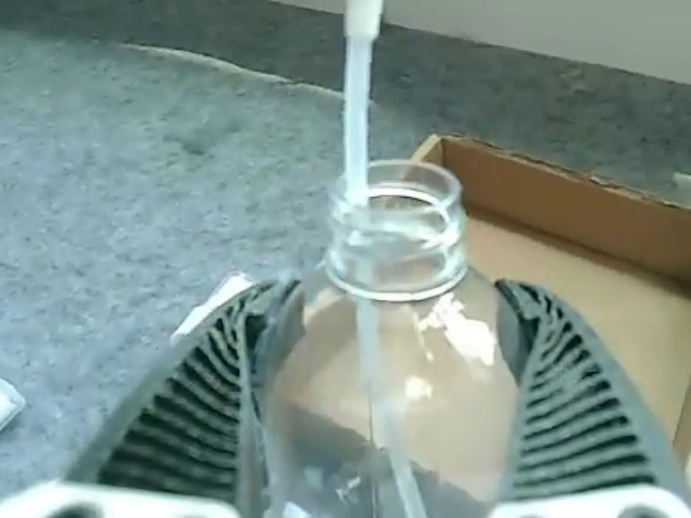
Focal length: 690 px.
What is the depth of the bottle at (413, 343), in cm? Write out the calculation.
Actual span ≈ 3.6 cm
Edge pixels: (267, 343), (499, 343)
Span in pixels = 499 - 267 = 232 px
Distance from the camera = focal length · actual span / span in pixels = 690 · 3.6 / 232 = 10.7 cm
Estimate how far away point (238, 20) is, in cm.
52.5
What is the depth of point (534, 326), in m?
0.11
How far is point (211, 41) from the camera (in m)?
0.50
